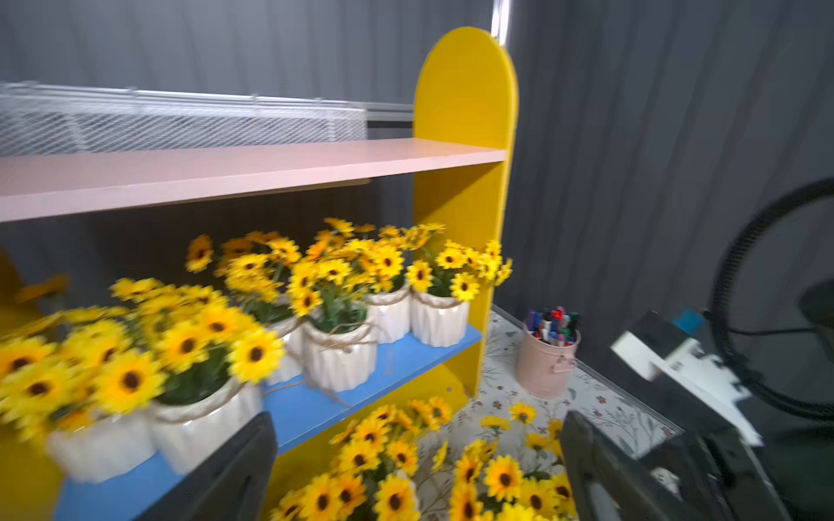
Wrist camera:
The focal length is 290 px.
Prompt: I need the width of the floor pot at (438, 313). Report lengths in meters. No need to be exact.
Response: 0.08m

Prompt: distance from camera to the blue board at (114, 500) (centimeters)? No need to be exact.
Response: 26cm

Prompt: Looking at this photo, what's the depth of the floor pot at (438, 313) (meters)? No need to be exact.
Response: 0.42m

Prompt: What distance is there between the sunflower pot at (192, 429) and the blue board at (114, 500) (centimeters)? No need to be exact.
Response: 10cm

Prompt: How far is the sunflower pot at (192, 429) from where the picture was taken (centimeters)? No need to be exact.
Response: 26cm

